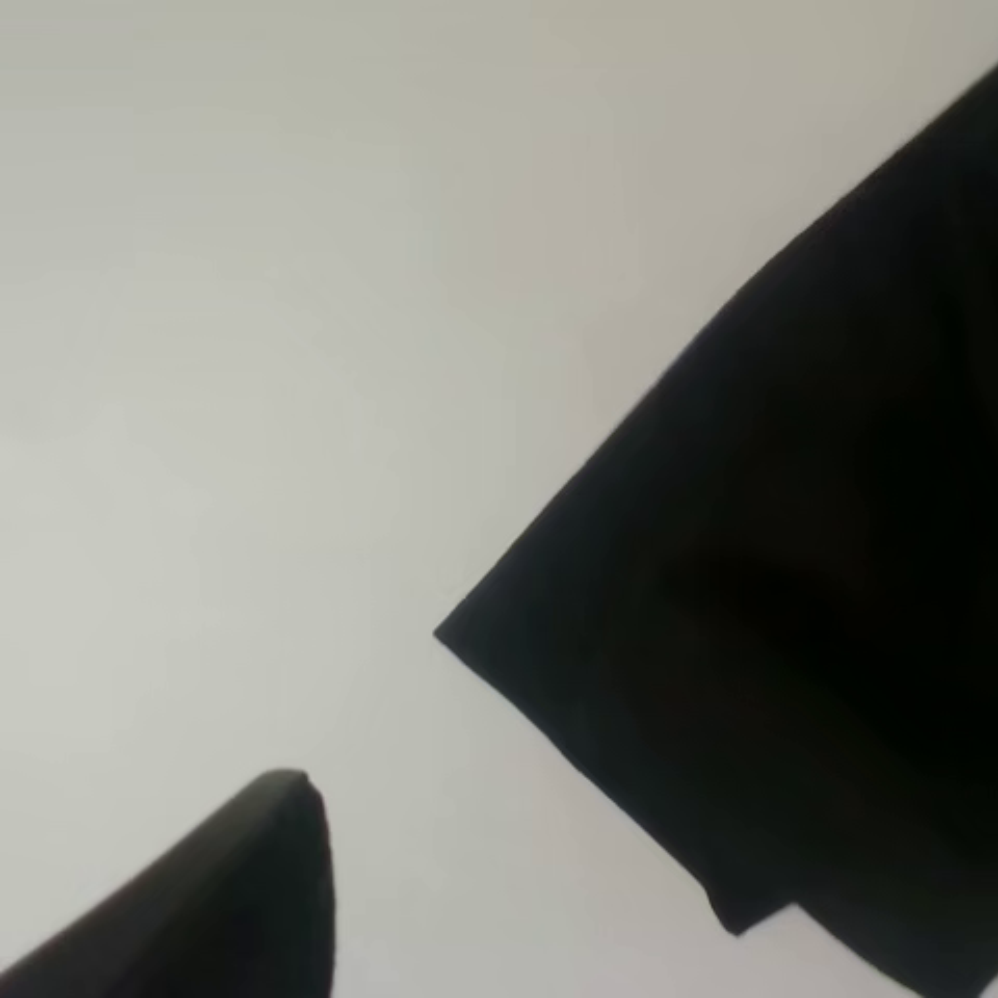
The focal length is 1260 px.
1. What about the shirt at x=915, y=564, within 330 mm of the jaw tips? Reply YES or NO.
YES
